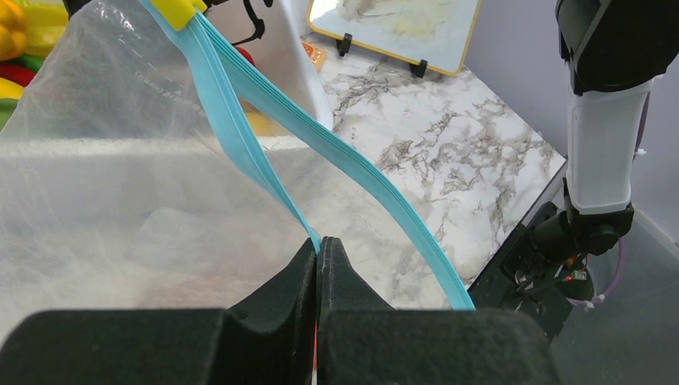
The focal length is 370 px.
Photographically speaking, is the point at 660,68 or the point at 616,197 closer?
the point at 660,68

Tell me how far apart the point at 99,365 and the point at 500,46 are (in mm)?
865

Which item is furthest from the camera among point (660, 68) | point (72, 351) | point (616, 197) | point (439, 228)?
point (439, 228)

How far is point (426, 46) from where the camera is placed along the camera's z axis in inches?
26.01

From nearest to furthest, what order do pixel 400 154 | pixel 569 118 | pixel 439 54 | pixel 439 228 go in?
pixel 569 118, pixel 439 228, pixel 400 154, pixel 439 54

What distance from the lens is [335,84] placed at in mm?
595

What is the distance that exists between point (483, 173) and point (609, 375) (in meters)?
0.328

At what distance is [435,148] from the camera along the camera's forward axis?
1.972 feet

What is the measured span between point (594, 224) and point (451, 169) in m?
0.208

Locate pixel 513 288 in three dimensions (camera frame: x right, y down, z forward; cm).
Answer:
(24.1, 13.3, 50.1)

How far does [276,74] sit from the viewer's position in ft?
1.396

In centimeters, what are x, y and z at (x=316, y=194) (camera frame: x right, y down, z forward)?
(-2.9, 0.2, 46.9)

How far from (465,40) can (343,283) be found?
695mm

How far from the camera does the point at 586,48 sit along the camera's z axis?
0.924 feet

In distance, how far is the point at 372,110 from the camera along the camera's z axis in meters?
0.593

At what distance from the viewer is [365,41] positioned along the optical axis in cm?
63.4

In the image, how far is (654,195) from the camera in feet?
2.282

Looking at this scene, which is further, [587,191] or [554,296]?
[554,296]

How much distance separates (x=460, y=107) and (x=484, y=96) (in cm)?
9.3

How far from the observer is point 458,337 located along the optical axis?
3.2 centimetres

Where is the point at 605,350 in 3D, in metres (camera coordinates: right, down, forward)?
(0.371, 0.220, 0.500)

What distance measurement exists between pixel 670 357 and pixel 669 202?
30.0 centimetres

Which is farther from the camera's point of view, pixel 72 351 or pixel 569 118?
pixel 569 118
